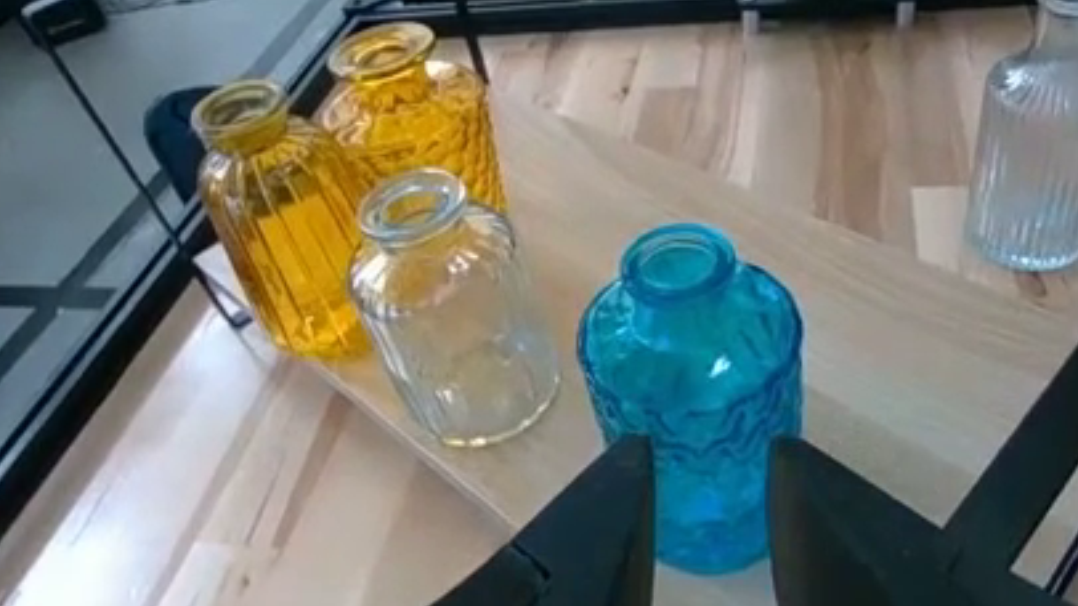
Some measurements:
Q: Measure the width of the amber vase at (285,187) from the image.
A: ~6.2 cm.
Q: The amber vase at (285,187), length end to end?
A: ~11.7 cm.
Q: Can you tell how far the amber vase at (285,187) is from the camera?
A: ~32.6 cm.
